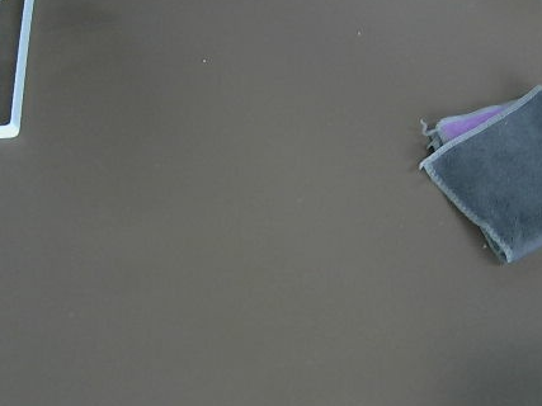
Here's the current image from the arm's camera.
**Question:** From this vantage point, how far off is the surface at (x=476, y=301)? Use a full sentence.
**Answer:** Relative to the camera, the surface at (x=476, y=301) sits at a depth of 464 mm.

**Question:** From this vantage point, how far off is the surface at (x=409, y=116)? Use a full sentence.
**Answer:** Relative to the camera, the surface at (x=409, y=116) sits at a depth of 582 mm.

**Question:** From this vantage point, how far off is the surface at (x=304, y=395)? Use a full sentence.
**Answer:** Relative to the camera, the surface at (x=304, y=395) sits at a depth of 423 mm.

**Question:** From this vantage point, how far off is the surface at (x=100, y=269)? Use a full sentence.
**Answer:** Relative to the camera, the surface at (x=100, y=269) sits at a depth of 477 mm.

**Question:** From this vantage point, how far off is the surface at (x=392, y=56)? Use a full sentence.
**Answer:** Relative to the camera, the surface at (x=392, y=56) sits at a depth of 629 mm.

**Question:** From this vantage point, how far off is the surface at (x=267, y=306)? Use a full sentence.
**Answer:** Relative to the camera, the surface at (x=267, y=306) sits at a depth of 463 mm.

